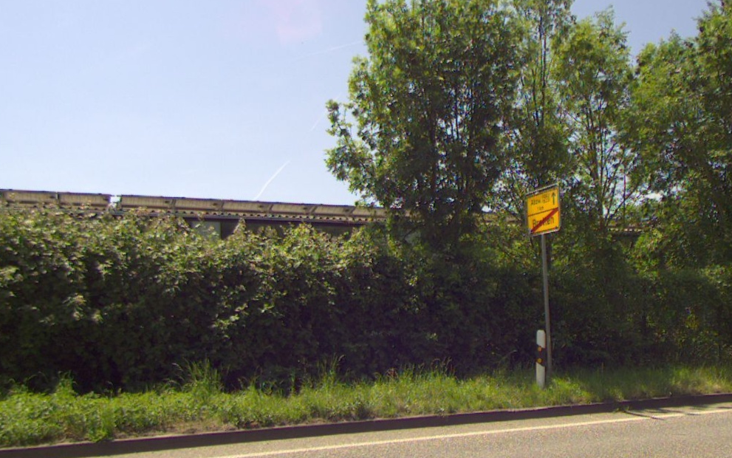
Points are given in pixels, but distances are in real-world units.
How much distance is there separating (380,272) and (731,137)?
10.1 m

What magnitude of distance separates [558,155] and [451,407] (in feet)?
23.5

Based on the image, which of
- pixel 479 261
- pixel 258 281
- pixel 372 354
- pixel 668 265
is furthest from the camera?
pixel 668 265

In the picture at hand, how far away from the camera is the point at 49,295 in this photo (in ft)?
31.1

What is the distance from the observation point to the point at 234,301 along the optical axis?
10990mm

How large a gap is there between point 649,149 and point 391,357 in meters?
10.6

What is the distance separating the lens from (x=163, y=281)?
33.3 ft

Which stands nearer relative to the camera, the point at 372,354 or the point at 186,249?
the point at 186,249

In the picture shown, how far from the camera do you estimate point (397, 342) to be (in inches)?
490

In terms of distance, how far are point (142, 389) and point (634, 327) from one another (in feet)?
35.5

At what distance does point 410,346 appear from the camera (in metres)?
12.0

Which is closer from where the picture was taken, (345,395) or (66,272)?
(345,395)

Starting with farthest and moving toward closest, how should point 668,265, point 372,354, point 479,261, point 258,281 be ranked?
point 668,265 → point 479,261 → point 372,354 → point 258,281

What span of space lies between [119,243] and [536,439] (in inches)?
251

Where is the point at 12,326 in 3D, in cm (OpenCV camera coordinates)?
(-445, 118, 918)

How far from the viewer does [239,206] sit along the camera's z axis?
26.8 metres

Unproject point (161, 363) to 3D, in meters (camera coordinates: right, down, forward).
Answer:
(-2.84, 1.79, 10.01)

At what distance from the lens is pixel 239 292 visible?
10993mm

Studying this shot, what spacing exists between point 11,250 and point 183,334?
8.11ft

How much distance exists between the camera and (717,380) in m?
11.4

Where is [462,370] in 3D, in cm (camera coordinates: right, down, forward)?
(162, 228, 1204)

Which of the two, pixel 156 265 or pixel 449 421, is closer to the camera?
pixel 449 421

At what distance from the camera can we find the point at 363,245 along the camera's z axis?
12.5 metres
